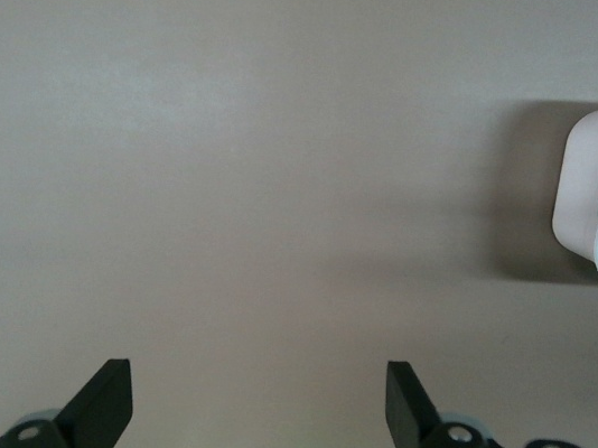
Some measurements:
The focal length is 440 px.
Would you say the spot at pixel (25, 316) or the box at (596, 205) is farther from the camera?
the spot at pixel (25, 316)

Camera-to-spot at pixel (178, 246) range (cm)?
about 62.8 cm

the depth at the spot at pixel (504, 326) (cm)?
about 65.7 cm

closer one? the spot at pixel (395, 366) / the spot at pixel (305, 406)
the spot at pixel (395, 366)

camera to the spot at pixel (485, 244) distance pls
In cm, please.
about 63.4 cm

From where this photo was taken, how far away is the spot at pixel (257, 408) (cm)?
about 67.6 cm

